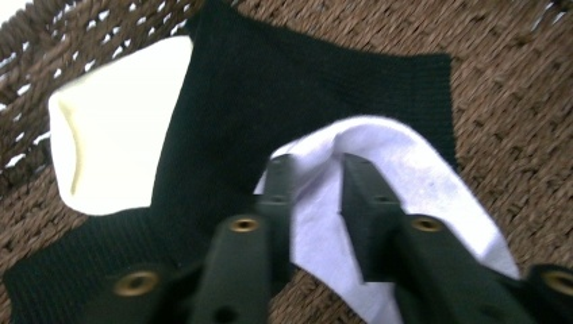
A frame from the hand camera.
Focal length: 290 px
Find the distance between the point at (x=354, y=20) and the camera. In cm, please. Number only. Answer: 17.1
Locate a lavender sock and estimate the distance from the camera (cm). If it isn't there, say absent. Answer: (x=406, y=176), 10.0 centimetres
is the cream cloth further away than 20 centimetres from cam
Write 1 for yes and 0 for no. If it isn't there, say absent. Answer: 0
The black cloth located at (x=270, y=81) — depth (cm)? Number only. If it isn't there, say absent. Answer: 13.2
